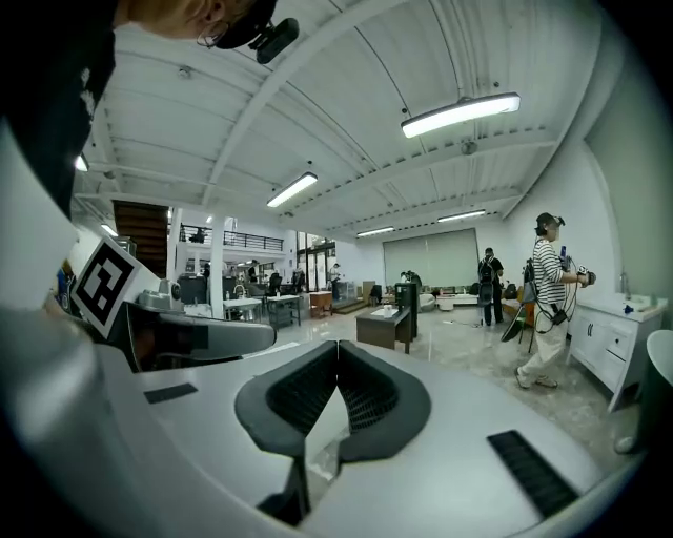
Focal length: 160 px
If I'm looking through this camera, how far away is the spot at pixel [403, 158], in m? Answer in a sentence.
That's 2.04 metres.

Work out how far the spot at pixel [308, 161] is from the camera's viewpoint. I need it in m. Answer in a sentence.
It's 2.12 metres away.

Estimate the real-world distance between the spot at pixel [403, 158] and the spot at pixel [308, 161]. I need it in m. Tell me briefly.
1.42 metres

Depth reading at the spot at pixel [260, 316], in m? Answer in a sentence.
The spot at pixel [260, 316] sits about 3.49 metres away.

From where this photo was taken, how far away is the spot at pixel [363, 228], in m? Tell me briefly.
Approximately 4.75 metres.

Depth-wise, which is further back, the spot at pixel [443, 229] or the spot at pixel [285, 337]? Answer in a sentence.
The spot at pixel [443, 229] is further away.

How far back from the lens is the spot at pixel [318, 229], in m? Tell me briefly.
Maybe 4.90 metres.

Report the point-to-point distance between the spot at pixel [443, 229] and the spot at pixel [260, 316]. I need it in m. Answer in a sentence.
My estimate is 5.92 metres.

